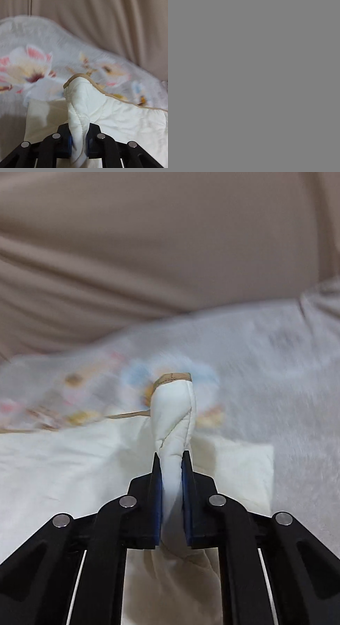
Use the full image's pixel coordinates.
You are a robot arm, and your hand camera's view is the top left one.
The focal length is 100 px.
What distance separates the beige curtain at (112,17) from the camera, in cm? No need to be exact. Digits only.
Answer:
35
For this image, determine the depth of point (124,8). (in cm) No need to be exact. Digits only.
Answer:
31
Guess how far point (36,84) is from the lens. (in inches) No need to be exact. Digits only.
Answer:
10
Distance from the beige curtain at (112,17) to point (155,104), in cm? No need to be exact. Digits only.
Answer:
46
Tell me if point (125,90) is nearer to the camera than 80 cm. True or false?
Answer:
True.
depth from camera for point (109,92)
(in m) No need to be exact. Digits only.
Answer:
0.35
